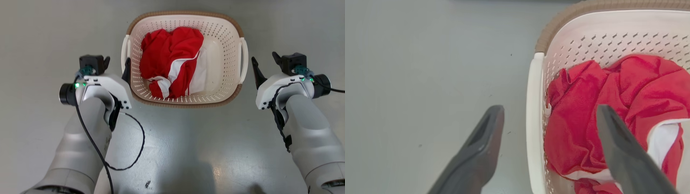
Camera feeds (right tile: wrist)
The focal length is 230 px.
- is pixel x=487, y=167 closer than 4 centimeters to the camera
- no
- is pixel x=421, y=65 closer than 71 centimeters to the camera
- yes
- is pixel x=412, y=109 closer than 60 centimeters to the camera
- yes
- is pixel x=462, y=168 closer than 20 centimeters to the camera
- yes
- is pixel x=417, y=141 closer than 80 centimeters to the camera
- yes
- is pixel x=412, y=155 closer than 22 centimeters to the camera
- no
